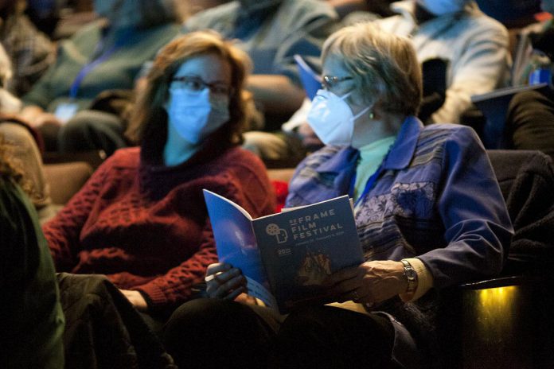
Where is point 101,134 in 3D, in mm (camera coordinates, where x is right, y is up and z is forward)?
(-751, 213, 6344)

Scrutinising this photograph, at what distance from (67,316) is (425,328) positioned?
82 centimetres

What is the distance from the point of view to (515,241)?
12.2 feet

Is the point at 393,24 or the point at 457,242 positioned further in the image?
the point at 393,24

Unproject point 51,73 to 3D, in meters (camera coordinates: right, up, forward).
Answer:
(-1.33, 0.65, 8.74)

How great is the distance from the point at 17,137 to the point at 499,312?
263cm

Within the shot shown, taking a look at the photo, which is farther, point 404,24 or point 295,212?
point 404,24

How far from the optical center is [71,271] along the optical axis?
468 cm

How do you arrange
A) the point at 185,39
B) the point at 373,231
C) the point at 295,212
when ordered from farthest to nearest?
the point at 185,39 > the point at 373,231 > the point at 295,212

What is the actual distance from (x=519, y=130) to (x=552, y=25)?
91 centimetres

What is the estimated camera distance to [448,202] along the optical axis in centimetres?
346

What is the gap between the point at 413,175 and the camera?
361 centimetres

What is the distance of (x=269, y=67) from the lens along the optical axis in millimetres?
7051

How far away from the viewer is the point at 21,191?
9.02 ft

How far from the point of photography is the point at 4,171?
271 cm

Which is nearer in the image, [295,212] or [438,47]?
[295,212]

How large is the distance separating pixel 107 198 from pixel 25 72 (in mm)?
4269

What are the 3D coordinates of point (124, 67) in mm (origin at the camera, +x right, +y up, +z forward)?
(-809, 619, 7863)

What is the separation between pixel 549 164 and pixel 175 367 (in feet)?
3.77

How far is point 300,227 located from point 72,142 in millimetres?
3546

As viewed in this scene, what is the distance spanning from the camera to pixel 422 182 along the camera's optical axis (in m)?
3.54

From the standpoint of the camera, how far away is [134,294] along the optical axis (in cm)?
407

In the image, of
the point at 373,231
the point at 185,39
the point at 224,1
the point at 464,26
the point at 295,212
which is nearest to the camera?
the point at 295,212
